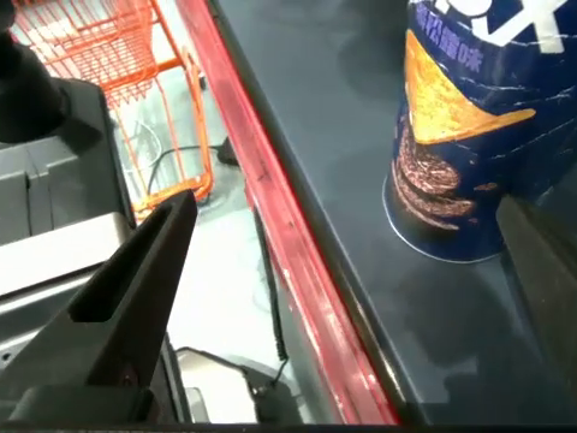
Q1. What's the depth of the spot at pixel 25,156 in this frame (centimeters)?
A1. 42.7 centimeters

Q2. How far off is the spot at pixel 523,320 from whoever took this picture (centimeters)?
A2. 16.7 centimeters

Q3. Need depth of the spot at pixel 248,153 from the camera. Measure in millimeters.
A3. 256 millimeters

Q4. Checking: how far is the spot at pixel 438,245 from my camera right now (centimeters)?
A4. 17.1 centimeters

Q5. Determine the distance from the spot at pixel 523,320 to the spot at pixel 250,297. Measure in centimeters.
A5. 106.1 centimeters

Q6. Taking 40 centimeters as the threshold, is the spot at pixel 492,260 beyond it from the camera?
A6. no

